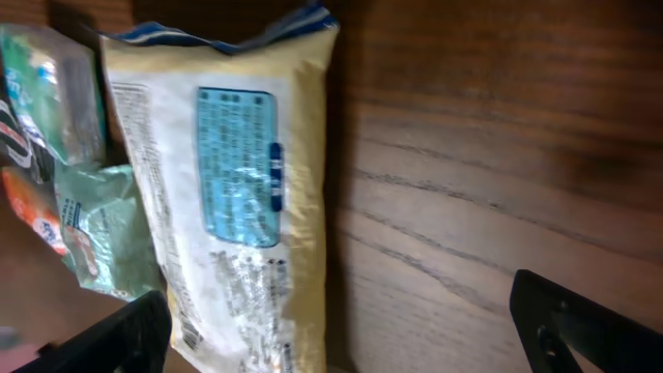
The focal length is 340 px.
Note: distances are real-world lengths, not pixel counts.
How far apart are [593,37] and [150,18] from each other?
18.7 cm

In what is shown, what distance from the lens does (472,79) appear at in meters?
0.112

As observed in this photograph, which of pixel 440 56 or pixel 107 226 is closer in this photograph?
pixel 440 56

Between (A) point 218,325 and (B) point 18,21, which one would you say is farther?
(B) point 18,21

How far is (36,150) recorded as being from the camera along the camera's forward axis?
0.246m

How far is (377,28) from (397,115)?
0.032 metres

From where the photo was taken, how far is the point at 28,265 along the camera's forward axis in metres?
0.445

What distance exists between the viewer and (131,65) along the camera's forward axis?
0.141m

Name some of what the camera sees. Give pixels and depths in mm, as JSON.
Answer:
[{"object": "brown wood-grain table", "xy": [497, 187], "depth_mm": 121}, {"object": "pale yellow plastic snack bag", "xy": [238, 197], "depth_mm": 128}]

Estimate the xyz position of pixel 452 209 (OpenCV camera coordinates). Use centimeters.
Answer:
(4.9, 1.0, 13.3)

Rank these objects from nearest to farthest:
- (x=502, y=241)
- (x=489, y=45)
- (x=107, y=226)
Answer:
1. (x=489, y=45)
2. (x=502, y=241)
3. (x=107, y=226)

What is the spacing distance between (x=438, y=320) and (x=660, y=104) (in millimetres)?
115

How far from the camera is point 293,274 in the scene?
13.9cm

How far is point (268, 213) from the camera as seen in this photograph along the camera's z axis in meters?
0.127

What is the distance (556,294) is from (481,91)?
2.63 inches

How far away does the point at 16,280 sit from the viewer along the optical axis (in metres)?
0.506

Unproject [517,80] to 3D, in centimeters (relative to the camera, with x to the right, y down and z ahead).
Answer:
(6.0, -3.3, 10.6)

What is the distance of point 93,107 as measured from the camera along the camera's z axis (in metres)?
0.210
